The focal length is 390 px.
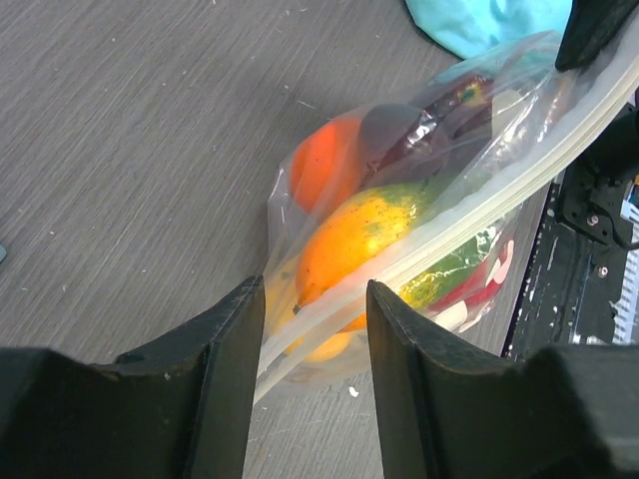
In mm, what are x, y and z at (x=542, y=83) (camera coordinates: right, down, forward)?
(94, -66, 163)

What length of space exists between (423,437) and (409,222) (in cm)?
11.5

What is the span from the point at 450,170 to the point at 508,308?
243 mm

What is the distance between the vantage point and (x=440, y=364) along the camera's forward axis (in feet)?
0.22

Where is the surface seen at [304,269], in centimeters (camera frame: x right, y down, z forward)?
(-0.7, 1.3, 18.2)

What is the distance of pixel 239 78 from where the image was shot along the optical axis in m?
0.36

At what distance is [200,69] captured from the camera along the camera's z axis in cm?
34.9

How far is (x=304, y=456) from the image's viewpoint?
29.1cm

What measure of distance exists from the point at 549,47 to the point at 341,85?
9.06 inches

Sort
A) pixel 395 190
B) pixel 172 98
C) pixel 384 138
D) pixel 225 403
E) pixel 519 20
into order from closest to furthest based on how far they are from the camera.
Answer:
pixel 225 403 → pixel 395 190 → pixel 384 138 → pixel 172 98 → pixel 519 20

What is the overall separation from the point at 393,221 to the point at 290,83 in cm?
24.9

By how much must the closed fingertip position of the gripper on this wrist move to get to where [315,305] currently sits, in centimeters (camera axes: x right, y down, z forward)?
(0.0, 1.0, 1.4)

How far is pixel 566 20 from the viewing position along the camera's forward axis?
1.426 ft

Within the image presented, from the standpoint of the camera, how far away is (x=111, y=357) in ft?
0.90

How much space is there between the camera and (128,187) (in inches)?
12.10

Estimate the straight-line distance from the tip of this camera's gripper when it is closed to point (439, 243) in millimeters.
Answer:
53

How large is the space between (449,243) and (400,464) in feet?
0.30

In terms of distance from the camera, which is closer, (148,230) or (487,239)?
(487,239)

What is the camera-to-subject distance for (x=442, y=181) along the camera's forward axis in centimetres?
18.0

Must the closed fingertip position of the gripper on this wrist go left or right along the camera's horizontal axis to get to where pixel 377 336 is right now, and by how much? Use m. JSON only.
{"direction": "right", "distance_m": 0.019}

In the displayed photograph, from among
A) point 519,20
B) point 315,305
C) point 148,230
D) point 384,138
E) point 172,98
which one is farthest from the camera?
point 519,20

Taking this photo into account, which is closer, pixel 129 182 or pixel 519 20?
pixel 129 182

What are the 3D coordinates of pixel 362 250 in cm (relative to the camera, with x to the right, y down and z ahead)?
(1.9, 0.4, 16.9)

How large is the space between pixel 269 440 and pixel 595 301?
34.6cm

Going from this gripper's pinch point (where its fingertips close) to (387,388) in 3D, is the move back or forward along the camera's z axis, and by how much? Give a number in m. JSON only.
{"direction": "back", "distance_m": 0.052}

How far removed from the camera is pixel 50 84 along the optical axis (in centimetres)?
31.1

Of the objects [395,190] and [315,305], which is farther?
[395,190]
